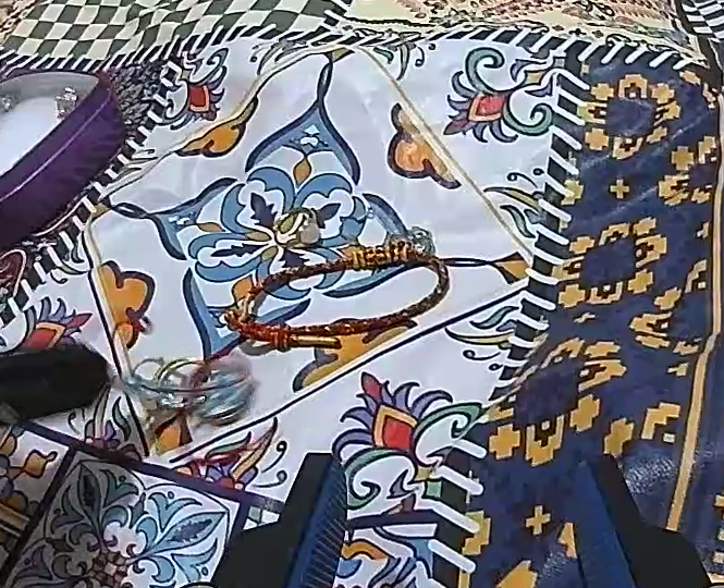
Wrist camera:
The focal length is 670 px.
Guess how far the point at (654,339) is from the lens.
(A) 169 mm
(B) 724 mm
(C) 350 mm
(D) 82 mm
(A)
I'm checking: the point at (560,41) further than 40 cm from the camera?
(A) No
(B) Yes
(A)
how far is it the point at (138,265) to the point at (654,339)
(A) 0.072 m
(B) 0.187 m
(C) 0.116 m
(B)
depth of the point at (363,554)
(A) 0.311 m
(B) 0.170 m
(B)
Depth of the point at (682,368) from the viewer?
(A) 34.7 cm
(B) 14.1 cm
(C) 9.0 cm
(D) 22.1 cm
(B)
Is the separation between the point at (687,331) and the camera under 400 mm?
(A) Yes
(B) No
(A)
